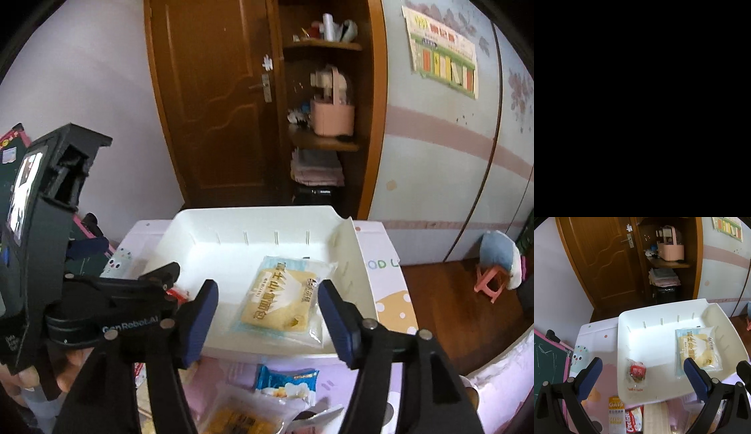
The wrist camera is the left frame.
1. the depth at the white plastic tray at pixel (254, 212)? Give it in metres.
Depth: 0.361 m.
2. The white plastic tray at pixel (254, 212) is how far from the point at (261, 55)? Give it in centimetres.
Around 116.7 cm.
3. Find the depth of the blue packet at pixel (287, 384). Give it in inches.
Estimated at 7.6 in.
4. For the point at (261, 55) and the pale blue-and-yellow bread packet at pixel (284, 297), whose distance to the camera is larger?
I'd go with the point at (261, 55).
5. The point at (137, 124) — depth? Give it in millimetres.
988 mm or so.
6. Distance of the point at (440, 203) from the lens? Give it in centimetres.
Somewhere near 75.3 cm.
